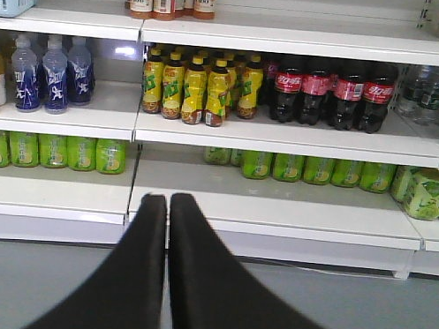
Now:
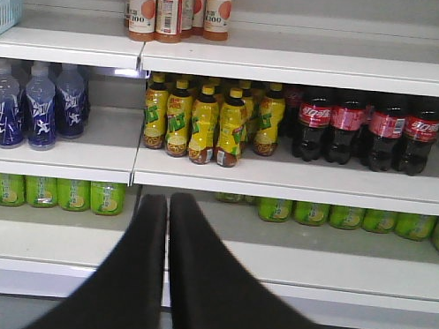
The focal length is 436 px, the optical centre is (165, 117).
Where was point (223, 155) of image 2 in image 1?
[210, 116]
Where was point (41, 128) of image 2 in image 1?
[55, 94]
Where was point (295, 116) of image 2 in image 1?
[272, 86]
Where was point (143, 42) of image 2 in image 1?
[142, 20]
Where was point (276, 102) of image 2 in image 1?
[255, 72]
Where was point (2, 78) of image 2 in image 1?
[22, 51]
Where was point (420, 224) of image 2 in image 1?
[380, 178]
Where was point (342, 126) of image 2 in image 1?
[311, 92]
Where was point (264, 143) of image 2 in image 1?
[245, 107]
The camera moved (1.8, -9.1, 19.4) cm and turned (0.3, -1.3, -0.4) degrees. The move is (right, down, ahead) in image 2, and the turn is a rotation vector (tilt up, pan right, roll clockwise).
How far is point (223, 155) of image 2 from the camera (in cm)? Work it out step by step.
Match in image 1: (210, 116)
Lens distortion: small
Corrected for the turn = (210, 116) rotated by (-0.3, 1.3, 0.4) degrees = (220, 119)
Disparity in y = 119 − 155 = -36 px
Pixels from centre = 119 − 117 = 2 px
Depth = (focal length × move down − pixels from centre × move ahead) / disparity = (436 × (-9.1) − 2 × 19.4) / (-36) = (-3967.6 − 38.8) / (-36) = -4006.4 / (-36) = 111.3 cm
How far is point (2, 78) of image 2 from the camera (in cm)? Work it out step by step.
Match in image 1: (22, 51)
Lens distortion: small
Corrected for the turn = (22, 51) rotated by (-0.3, 1.3, 0.4) degrees = (33, 53)
Disparity in x = 33 − 2 = 31 px
Pixels from centre = 33 − 165 = -132 px
Depth = (focal length × move right − pixels from centre × move ahead) / disparity = (436 × 1.8 − (-132) × 19.4) / 31 = (784.8 − (-2560.8)) / 31 = 3345.6 / 31 = 107.9 cm
